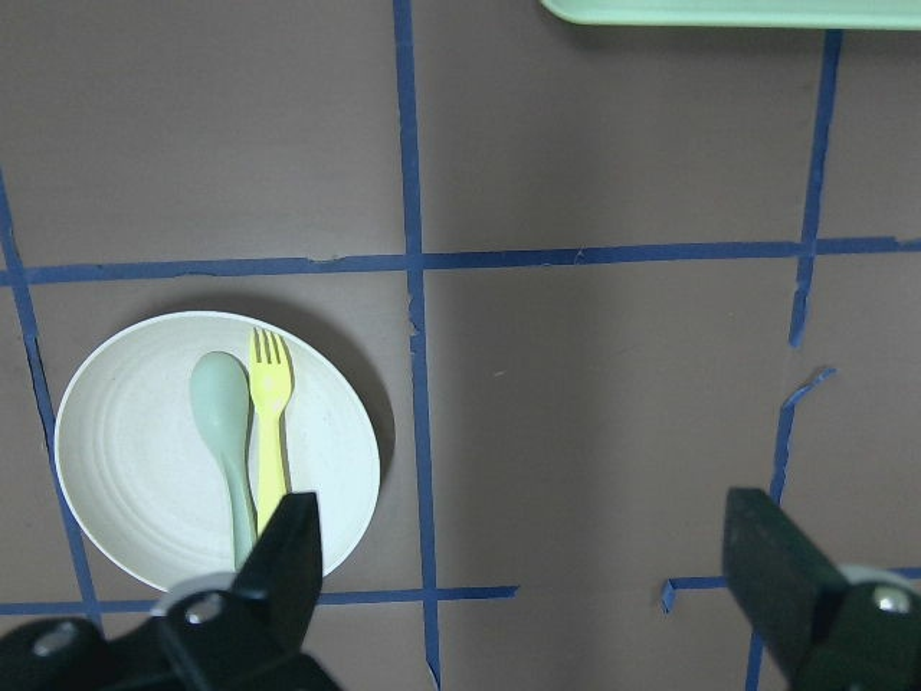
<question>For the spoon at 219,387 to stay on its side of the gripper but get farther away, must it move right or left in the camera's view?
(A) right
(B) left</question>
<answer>(B) left</answer>
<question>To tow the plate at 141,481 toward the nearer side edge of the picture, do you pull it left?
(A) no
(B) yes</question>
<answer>(B) yes</answer>
